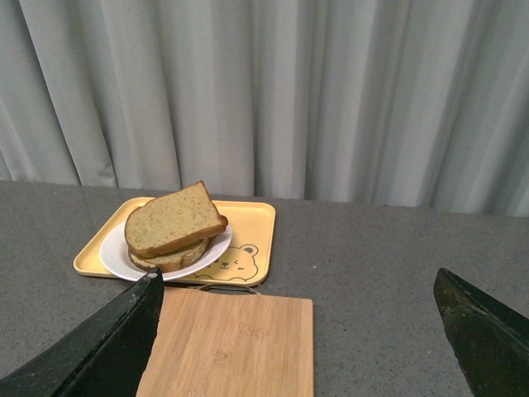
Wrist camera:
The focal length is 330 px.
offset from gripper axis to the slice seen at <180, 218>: left: 135 millimetres and down: 198 millimetres
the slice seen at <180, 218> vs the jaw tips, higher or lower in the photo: higher
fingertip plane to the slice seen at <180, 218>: 338 millimetres
